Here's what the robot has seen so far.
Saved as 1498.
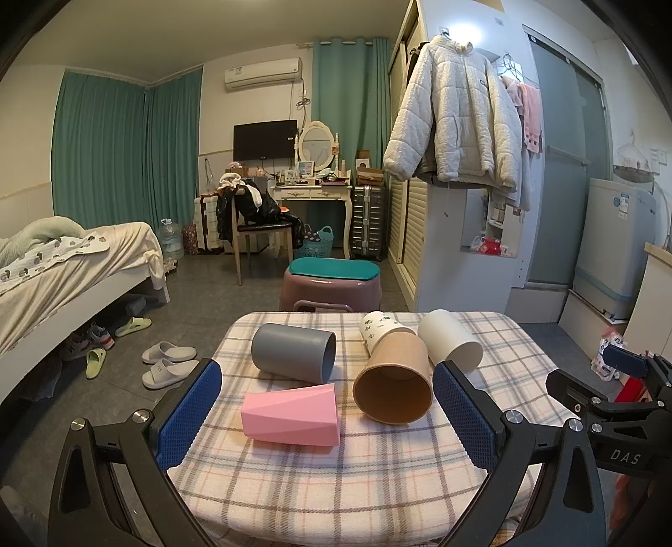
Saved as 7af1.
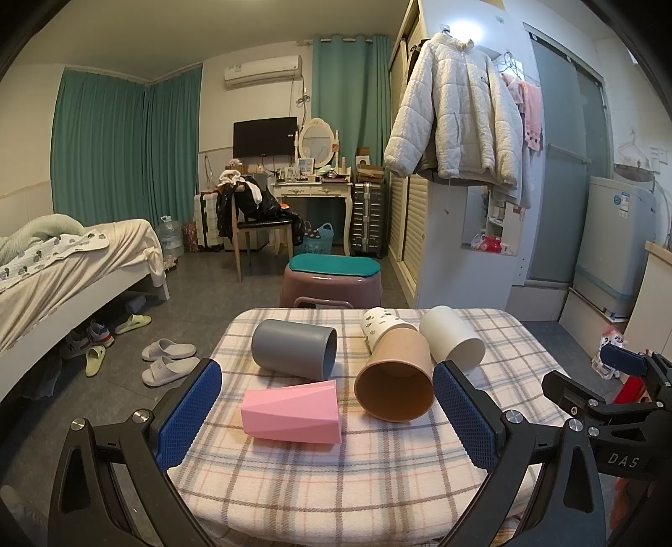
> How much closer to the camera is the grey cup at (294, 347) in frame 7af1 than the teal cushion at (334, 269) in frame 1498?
575 mm
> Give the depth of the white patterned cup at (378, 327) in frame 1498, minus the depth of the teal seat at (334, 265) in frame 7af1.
-522 mm
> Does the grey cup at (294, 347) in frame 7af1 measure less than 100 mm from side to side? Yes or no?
yes
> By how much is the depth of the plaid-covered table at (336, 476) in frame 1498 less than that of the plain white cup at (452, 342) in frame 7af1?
98 mm
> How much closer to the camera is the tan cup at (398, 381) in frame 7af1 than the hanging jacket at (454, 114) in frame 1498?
469 mm
